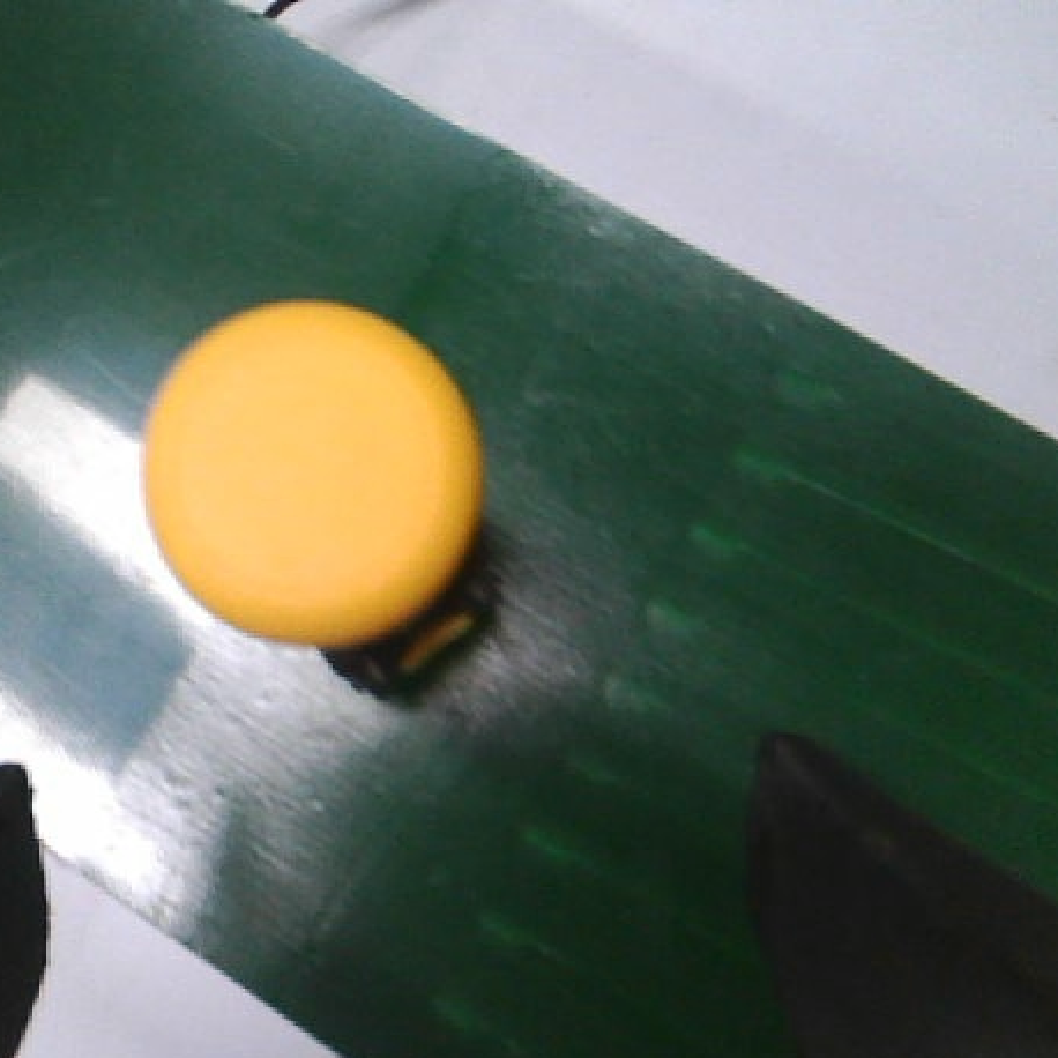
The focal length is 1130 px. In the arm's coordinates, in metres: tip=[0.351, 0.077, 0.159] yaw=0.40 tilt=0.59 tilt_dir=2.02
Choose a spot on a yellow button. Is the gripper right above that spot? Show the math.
Yellow button: pixel (310, 440)
Spot straight below the gripper: (424, 824)
Offset right in the image ≈ -0.011 m
Offset up in the image ≈ 0.044 m
Image right, in the arm's axes = (cos(yaw), sin(yaw)) = (cos(0.40), sin(0.40)) = (0.921, 0.389)
Image up, in the arm's axes = (-sin(yaw), cos(yaw)) = (-0.389, 0.921)
Move = offset right × image right + offset up × image up = -0.011 × (0.921, 0.389) + 0.044 × (-0.389, 0.921) = (-0.027, 0.036) m
Goal = tip + move = (0.351, 0.077) + (-0.027, 0.036) = (0.324, 0.113) m
Distance to move = √((-0.027)² + 0.036²) = 0.045 m
Lined up (within 0.02 m)? 0.045 ≥ 0.02, so no
